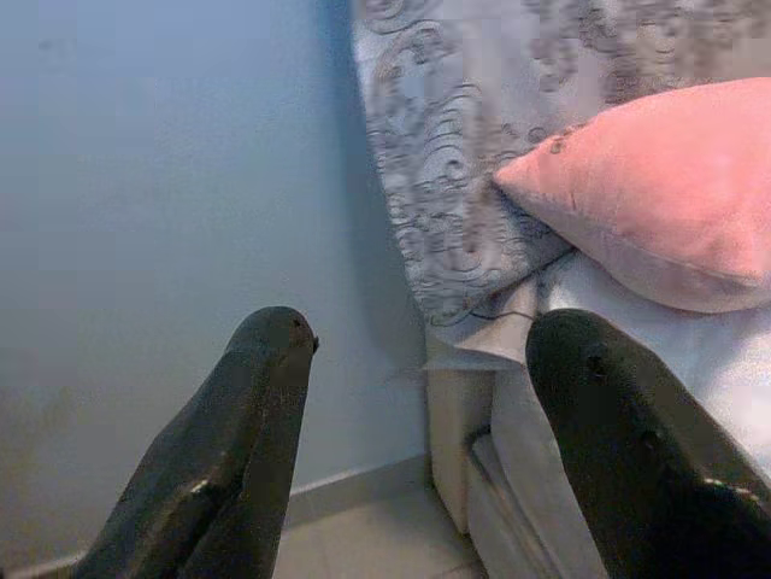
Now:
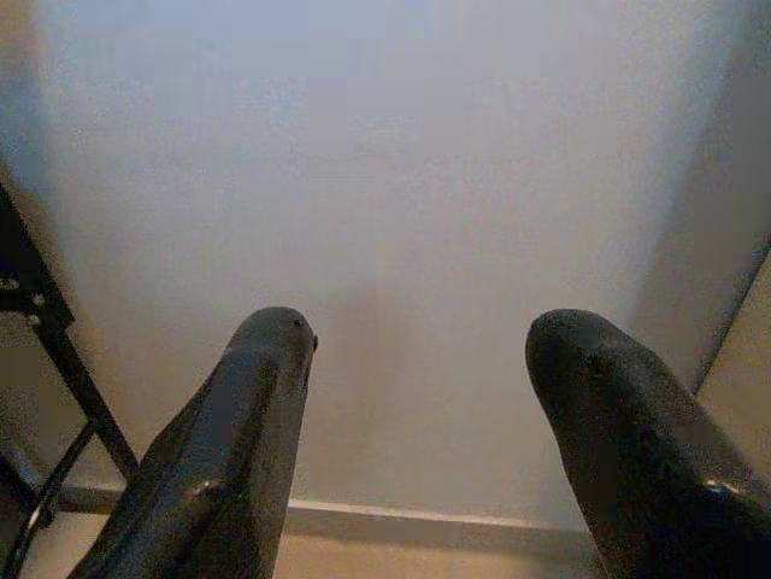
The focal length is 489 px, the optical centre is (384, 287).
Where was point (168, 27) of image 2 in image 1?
out of view
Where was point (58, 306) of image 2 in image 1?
out of view
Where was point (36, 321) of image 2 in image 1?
out of view
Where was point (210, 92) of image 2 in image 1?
out of view
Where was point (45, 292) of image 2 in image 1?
out of view
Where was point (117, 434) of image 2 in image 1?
out of view
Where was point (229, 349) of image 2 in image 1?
on the gripper
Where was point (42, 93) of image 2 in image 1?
out of view
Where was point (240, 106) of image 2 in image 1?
out of view
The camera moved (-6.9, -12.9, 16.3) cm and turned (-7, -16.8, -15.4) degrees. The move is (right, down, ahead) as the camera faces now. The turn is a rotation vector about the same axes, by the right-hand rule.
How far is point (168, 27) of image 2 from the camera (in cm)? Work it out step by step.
Same point in image 1: out of view, so can't triangulate
Depth by eye ≈ 39.7 cm
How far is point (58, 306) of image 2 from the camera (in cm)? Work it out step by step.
Same point in image 1: out of view, so can't triangulate
Depth by eye ≈ 54.4 cm
